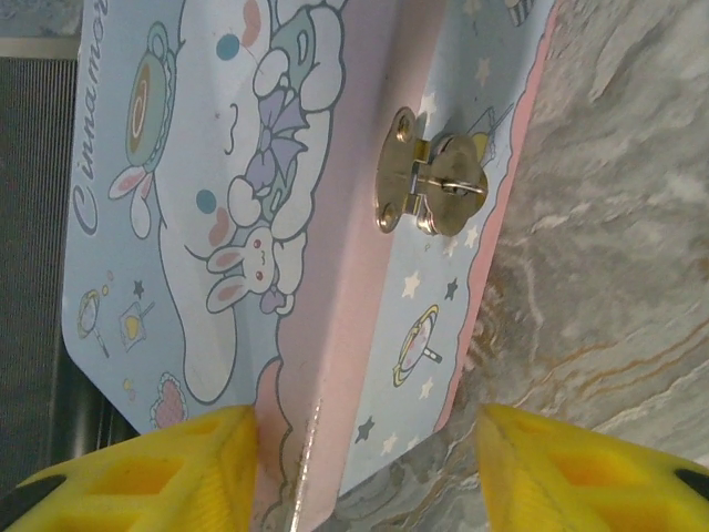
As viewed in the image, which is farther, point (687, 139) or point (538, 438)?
point (687, 139)

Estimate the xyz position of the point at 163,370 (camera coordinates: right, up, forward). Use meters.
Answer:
(-0.052, -0.027, 0.114)

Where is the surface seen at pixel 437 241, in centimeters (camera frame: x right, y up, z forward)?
(1.7, 0.6, 9.8)

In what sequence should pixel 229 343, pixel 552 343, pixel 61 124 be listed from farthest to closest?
pixel 61 124, pixel 552 343, pixel 229 343

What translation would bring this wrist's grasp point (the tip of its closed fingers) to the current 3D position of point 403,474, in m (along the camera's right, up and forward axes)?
(0.015, -0.041, 0.066)

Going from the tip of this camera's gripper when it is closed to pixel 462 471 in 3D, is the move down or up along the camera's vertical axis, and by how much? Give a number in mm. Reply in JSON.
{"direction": "down", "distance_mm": 33}

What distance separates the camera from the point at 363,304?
3.23 inches

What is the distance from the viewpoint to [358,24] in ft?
0.235

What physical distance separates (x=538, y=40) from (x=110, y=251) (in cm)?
13.3

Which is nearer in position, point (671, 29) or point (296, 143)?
point (296, 143)

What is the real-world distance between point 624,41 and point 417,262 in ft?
0.271

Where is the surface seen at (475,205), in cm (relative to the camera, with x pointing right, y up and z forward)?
(2.6, 1.4, 9.7)

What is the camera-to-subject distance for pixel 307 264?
3.16 inches

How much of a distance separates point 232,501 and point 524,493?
0.050 m

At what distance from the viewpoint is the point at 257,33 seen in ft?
0.281

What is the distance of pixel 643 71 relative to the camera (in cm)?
10.9

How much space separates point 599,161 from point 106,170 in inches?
5.49

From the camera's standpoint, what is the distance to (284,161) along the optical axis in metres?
0.083

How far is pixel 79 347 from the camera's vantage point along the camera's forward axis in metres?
0.148

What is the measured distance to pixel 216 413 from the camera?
85 millimetres

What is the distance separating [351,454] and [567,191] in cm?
9.1

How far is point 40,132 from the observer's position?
19.4cm

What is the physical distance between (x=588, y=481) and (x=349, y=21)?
0.086 meters

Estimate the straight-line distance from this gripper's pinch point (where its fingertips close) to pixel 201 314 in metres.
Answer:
0.046

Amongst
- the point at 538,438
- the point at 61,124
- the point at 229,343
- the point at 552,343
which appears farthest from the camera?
the point at 61,124

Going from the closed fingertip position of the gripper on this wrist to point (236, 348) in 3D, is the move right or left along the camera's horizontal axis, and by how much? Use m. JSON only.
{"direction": "left", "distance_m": 0.028}

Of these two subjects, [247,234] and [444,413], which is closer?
[247,234]
